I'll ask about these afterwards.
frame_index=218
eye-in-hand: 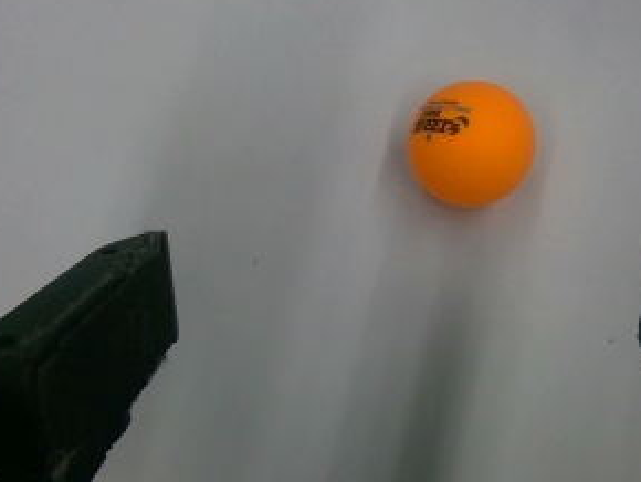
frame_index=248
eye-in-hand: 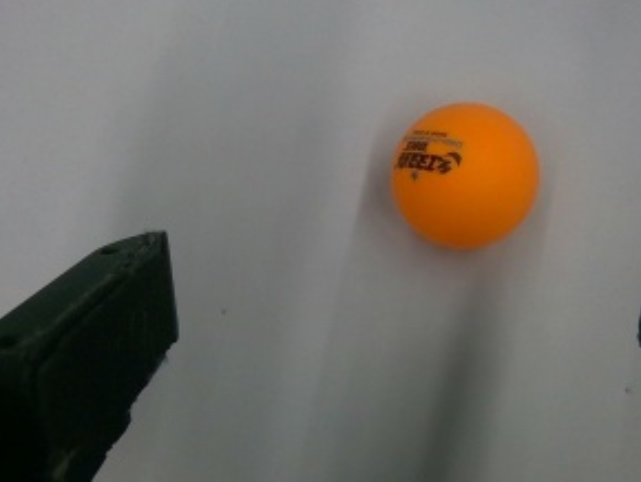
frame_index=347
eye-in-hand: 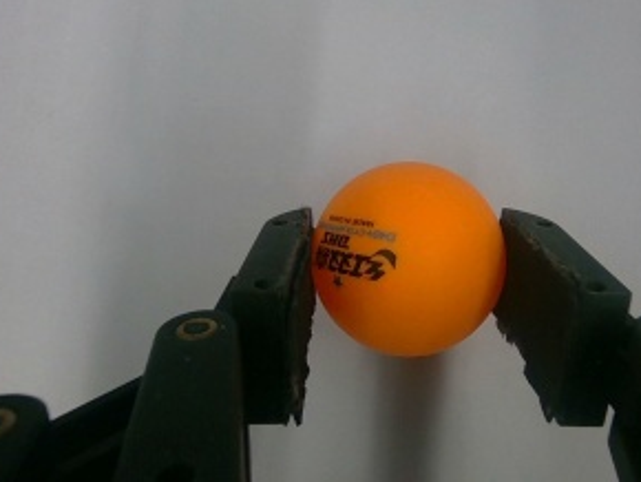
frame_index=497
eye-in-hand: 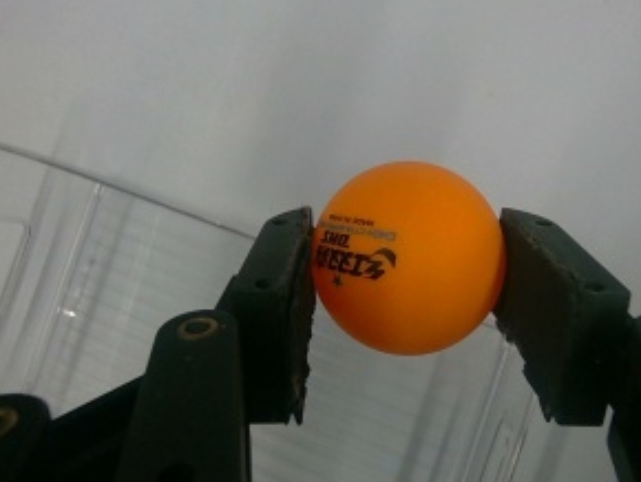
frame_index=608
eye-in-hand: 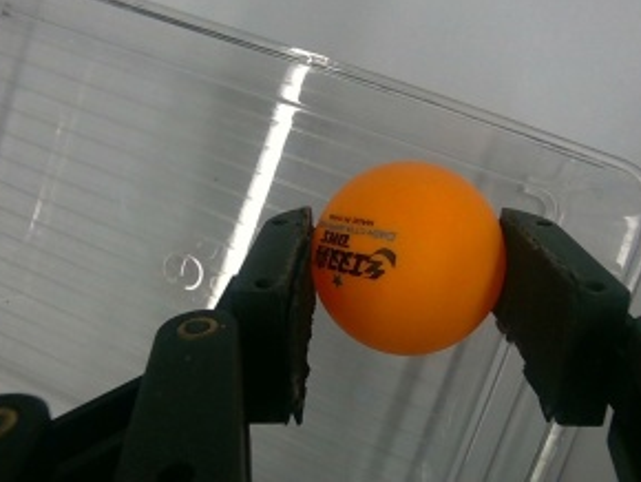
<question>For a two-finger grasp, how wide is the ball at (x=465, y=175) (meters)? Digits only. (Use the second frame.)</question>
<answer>0.038</answer>
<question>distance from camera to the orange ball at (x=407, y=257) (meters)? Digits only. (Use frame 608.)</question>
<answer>0.074</answer>
